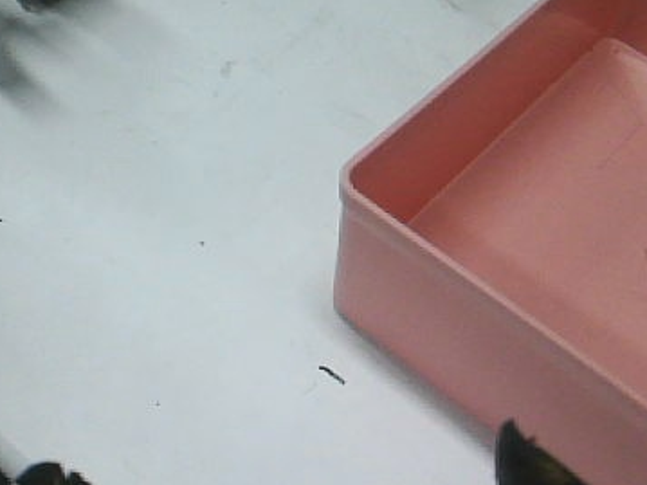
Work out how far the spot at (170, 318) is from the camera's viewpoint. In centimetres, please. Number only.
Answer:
44.6
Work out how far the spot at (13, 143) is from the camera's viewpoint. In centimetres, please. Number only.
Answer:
49.5
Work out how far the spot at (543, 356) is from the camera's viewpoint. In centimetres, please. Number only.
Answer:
35.8
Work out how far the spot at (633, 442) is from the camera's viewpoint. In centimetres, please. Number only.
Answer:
35.5
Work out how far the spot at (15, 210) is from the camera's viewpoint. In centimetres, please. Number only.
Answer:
46.9
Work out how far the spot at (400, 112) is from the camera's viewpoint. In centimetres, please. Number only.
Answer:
54.7
